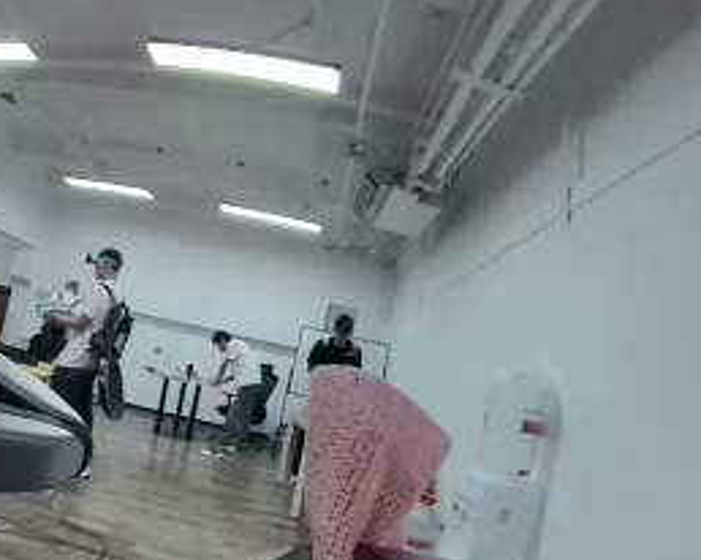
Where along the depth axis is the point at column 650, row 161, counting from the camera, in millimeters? That's 1394 mm.
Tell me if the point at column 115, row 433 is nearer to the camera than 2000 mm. Nope.
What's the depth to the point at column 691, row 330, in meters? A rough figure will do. 1.03 m.
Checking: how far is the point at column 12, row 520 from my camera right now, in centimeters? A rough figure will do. About 159 cm from the camera.
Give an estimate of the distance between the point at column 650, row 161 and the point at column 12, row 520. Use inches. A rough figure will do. Around 136 in.
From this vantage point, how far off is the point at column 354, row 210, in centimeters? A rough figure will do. 484 cm from the camera.
